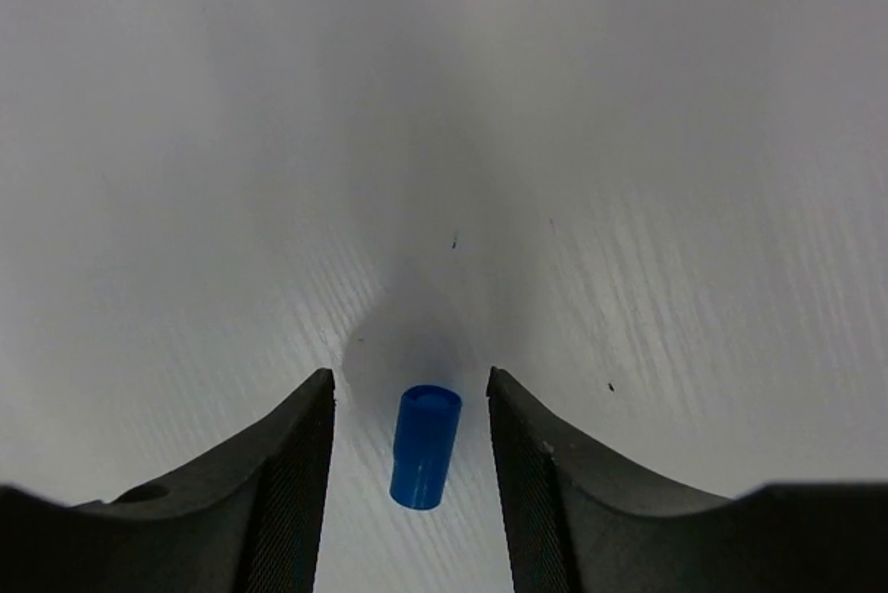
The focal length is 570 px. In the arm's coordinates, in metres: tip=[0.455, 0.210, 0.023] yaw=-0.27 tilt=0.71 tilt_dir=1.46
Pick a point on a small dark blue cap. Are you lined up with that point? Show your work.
Small dark blue cap: pixel (427, 419)
Spot straight below the gripper: (415, 370)
Error right in the image ≈ 0.005 m
Error up in the image ≈ -0.010 m
Image right, in the arm's axes = (cos(yaw), sin(yaw)) = (cos(-0.27), sin(-0.27)) = (0.964, -0.267)
Image up, in the arm's axes = (-sin(yaw), cos(yaw)) = (0.267, 0.964)
Move = error right · image right + error up · image up = 0.005 · (0.964, -0.267) + (-0.010) · (0.267, 0.964) = (0.002, -0.011) m
Goal = tip + move = (0.455, 0.210) + (0.002, -0.011) = (0.457, 0.199) m
Distance to move = √(0.002² + (-0.011)²) = 0.011 m
Lined up (within 0.02 m)? 0.011 < 0.02, so yes
